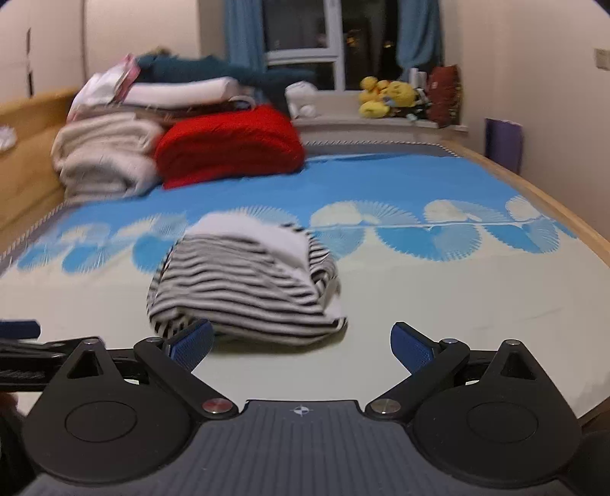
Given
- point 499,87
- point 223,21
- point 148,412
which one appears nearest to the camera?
point 148,412

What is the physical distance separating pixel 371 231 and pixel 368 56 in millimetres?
1964

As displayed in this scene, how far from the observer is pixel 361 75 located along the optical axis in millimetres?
1905

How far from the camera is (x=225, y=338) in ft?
1.23

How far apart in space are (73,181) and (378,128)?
1.53 m

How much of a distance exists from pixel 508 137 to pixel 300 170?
1.06m

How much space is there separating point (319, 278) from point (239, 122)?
0.75 metres

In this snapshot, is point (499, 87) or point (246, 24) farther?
point (246, 24)

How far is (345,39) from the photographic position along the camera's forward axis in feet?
5.71

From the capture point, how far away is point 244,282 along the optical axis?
371 millimetres

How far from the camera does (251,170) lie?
101.1 centimetres

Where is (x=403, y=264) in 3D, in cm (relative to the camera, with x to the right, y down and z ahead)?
(19.1, 1.2, 51.4)

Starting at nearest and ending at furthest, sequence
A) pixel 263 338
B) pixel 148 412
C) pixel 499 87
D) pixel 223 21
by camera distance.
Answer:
pixel 148 412 → pixel 263 338 → pixel 499 87 → pixel 223 21

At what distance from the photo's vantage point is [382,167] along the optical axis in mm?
1024

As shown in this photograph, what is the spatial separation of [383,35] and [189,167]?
1.91m

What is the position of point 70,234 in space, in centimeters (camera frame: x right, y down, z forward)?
(-81.6, -8.2, 75.8)

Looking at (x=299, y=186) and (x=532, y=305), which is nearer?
(x=532, y=305)

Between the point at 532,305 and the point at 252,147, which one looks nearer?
the point at 532,305

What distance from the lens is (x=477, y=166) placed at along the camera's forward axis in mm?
1010

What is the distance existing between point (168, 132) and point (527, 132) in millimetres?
1665

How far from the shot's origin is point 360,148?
4.213 ft

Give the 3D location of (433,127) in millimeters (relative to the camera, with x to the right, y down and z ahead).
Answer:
(720, -716, 1333)

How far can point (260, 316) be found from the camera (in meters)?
0.35
